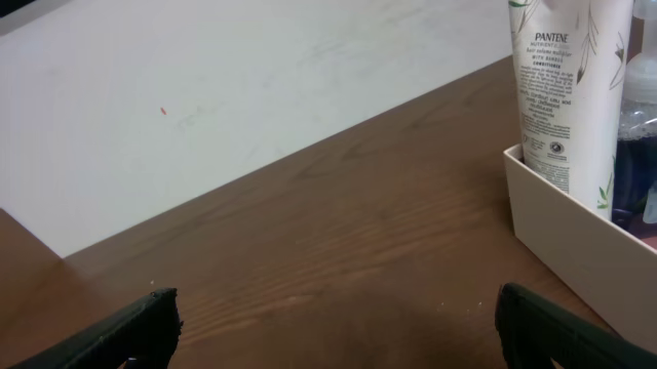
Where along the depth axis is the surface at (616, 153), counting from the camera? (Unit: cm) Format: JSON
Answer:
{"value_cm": 20.8}
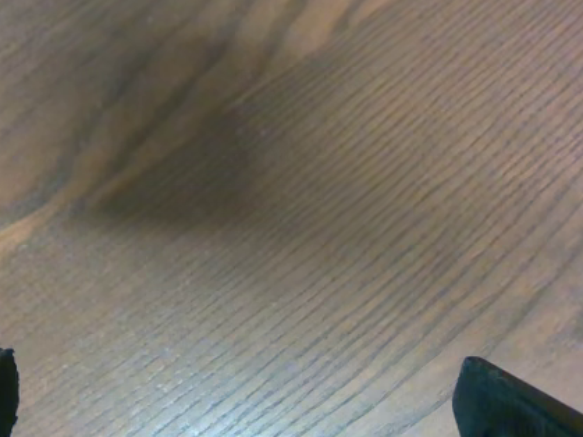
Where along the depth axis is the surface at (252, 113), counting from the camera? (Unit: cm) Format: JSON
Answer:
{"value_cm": 21.6}
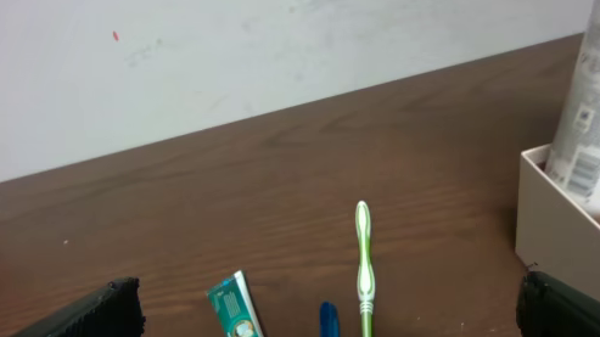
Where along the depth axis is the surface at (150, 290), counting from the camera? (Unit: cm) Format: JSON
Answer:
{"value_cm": 36.7}
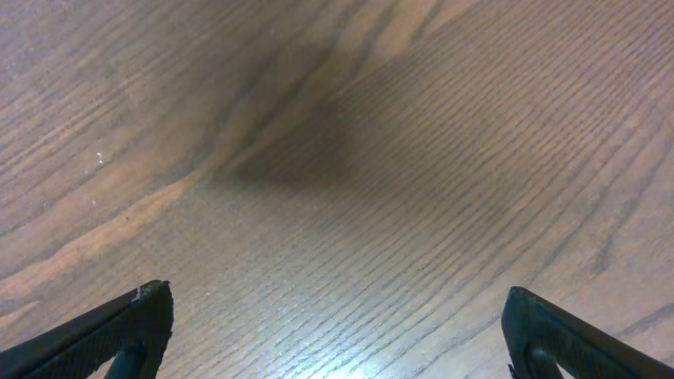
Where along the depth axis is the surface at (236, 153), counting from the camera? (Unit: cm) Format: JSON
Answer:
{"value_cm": 21.4}
